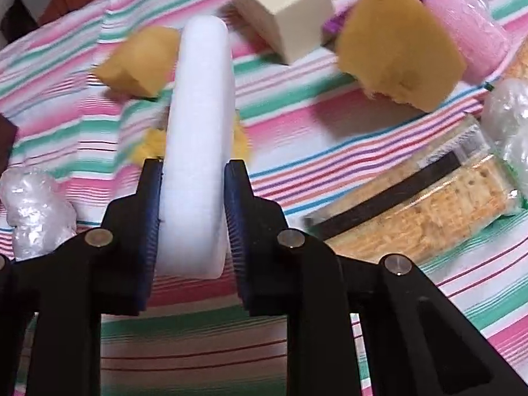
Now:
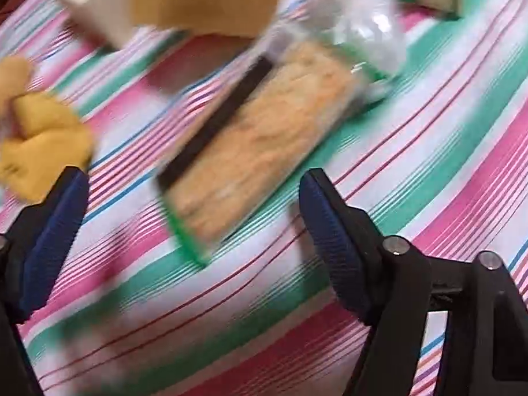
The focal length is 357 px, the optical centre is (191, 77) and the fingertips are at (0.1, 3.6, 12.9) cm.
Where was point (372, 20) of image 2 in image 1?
out of view
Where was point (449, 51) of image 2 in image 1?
out of view
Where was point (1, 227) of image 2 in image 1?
[109, 196]
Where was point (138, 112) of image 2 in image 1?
[302, 141]
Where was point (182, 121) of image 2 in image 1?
[344, 169]
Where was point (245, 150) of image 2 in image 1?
[413, 230]
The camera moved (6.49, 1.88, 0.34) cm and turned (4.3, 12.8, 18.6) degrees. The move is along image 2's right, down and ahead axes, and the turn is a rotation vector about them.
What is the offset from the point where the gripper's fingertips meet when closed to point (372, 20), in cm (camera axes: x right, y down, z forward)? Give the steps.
Match in image 1: out of view, so can't triangulate
Depth by eye ≈ 13.8 cm
Right of the camera ≈ 7.8 cm
Down from the camera ≈ -2.5 cm
From the fingertips = (right, down, depth) − fingertips = (7.8, -2.5, 13.8) − (0.1, 3.6, 12.9) = (7.7, -6.1, 0.9) cm
Between the fingers? no
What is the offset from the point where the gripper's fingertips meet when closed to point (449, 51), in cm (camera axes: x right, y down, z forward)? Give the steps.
Match in image 1: out of view, so can't triangulate
Depth by eye ≈ 13.7 cm
Right of the camera ≈ 12.4 cm
Down from the camera ≈ -1.2 cm
From the fingertips = (right, down, depth) − fingertips = (12.4, -1.2, 13.7) − (0.1, 3.6, 12.9) = (12.3, -4.8, 0.8) cm
Between the fingers? no
